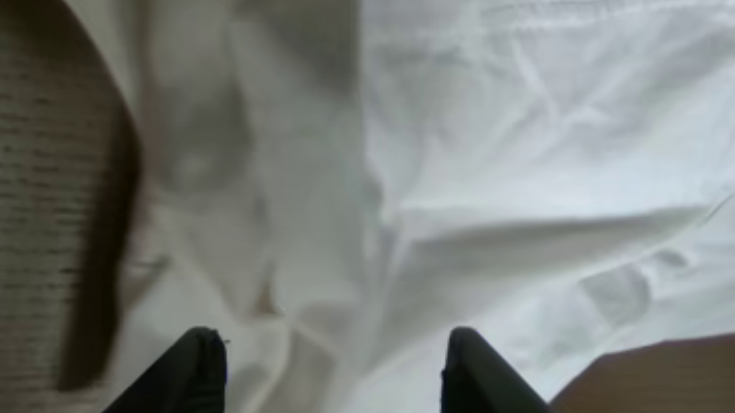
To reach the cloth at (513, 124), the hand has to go right.
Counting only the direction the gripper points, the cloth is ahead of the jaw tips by 9.5 cm.
